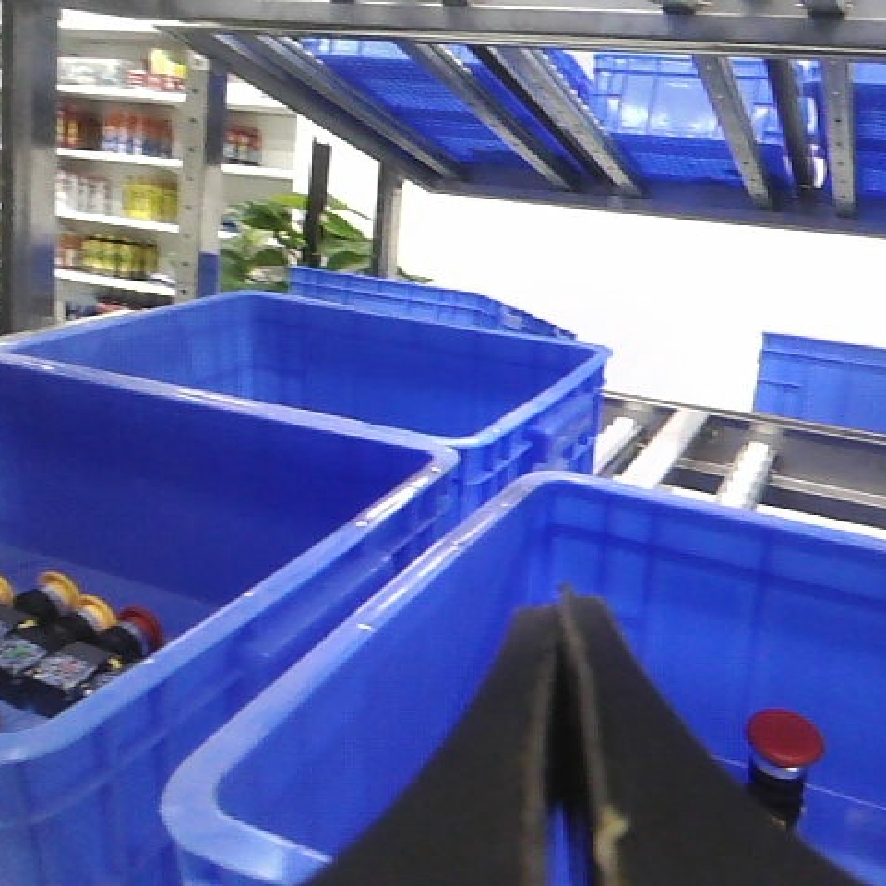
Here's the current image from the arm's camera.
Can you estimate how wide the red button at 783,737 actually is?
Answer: ~3.6 cm
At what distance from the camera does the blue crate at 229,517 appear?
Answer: ~60.1 cm
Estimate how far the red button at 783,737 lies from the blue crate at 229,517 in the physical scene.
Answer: ~37.5 cm
